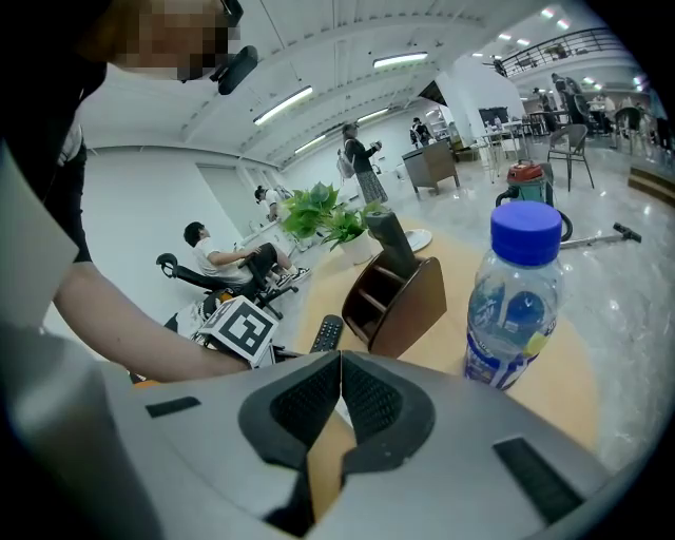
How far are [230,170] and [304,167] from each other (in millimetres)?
2382

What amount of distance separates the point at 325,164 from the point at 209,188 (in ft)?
12.000

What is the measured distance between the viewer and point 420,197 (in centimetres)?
238.6

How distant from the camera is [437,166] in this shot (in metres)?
1.850

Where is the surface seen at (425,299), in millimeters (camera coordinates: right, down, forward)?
(125, 39, 214)

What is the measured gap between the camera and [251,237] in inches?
88.66

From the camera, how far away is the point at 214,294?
42.87 inches

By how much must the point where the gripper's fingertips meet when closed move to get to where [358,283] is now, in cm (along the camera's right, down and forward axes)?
(3.9, -3.3, 17.2)

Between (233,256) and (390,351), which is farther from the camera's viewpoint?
(233,256)

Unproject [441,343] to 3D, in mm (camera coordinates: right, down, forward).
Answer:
(160, 112, 214)

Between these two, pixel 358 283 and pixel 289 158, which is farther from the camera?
pixel 289 158

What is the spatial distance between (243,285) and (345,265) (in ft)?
3.735

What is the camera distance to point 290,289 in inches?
74.14

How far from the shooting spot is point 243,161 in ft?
10.693

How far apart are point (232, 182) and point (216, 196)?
0.854 meters

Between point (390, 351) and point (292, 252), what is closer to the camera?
point (390, 351)

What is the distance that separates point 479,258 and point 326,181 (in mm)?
5397

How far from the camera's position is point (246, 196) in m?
3.262

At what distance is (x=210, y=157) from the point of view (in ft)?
7.262

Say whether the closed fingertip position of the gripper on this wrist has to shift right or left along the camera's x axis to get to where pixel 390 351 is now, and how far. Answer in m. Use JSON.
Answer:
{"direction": "right", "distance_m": 0.084}

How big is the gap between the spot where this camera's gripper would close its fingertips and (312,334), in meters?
0.298

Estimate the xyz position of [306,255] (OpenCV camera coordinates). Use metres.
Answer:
(-0.597, -0.289, 2.802)

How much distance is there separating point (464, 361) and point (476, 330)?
130 millimetres

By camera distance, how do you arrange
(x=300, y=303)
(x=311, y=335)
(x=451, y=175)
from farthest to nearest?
(x=451, y=175) > (x=300, y=303) > (x=311, y=335)

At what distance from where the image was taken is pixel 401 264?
209 mm

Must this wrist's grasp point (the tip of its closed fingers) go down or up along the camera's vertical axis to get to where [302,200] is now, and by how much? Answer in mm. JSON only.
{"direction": "up", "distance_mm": 266}

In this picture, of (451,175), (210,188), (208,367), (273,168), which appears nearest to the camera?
(208,367)
